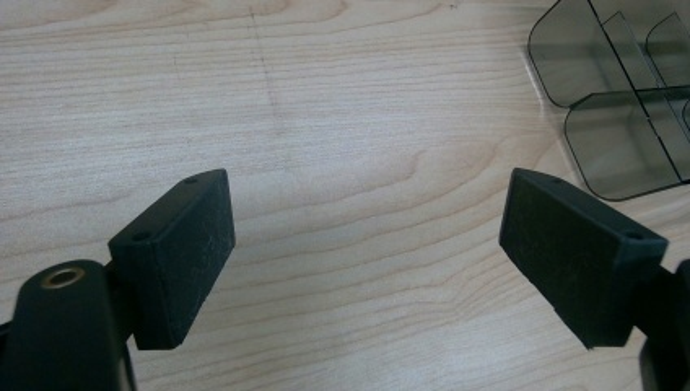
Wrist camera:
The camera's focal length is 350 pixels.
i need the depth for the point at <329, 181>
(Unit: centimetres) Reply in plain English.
The point at <329, 181> is at a depth of 16.7 centimetres.
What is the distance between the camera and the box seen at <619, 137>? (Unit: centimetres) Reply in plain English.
The camera is separated from the box seen at <619, 137> by 18.9 centimetres.
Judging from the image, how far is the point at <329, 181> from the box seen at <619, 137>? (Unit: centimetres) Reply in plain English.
distance from the point at <329, 181> to the box seen at <619, 137> is roughly 15.9 centimetres
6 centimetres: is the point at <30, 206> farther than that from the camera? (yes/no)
Yes
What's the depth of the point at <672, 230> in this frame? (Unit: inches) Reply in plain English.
The point at <672, 230> is at a depth of 8.8 inches.
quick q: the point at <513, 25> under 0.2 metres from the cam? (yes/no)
No
